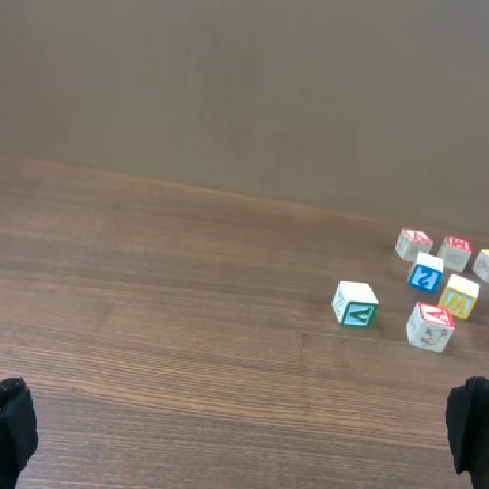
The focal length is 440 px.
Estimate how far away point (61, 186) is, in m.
0.544
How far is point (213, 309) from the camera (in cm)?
39.0
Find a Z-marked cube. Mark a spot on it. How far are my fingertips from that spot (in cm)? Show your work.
Where the fingertips would meet: at (244, 401), depth ≈ 9.5 cm
Z-marked cube: at (353, 303), depth ≈ 39.3 cm
Ahead = object depth - fingertip depth = 39.3 - 9.5 = 29.8 cm
Right of the fingertips ≈ 9.4 cm
Down from the fingertips ≈ 1.8 cm
Total distance = √(ahead² + right² + down²) = √(29.8² + 9.4² + 1.8²) = 31.3 cm
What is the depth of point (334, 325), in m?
0.402
